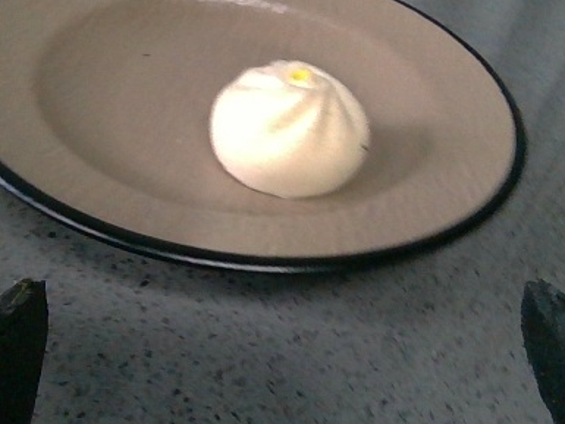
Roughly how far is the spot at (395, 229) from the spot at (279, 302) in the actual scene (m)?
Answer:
about 0.051 m
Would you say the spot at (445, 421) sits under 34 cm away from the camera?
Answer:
yes
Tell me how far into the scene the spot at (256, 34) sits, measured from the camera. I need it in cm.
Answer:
about 29.4 cm
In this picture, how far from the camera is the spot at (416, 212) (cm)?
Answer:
about 18.6 cm
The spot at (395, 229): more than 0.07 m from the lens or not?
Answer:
yes
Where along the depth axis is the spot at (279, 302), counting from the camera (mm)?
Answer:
about 204 mm
